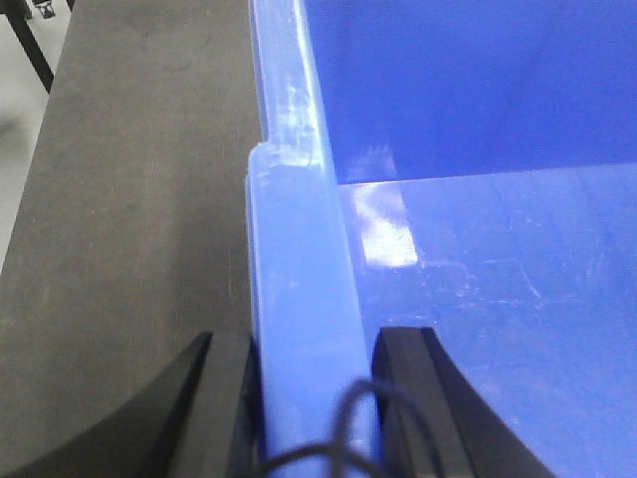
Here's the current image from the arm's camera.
Operator: what is distance of point (x=446, y=80) to the camera
[cm] Number only.
Robot: 26
Operator: At what distance from the camera does point (x=124, y=442) appear? [cm] Number only.
Robot: 7
Operator: Find the depth of the counter at (x=130, y=250). [cm] Number only.
Robot: 53
Operator: What's the distance to the blue bin at (x=300, y=330) from the camera position? [cm] Number only.
Robot: 10
Operator: What's the range from the camera to point (x=432, y=66)? [cm] Number only.
Robot: 25
Operator: Point (x=405, y=334) is how far from the camera? [cm] Number only.
Robot: 10
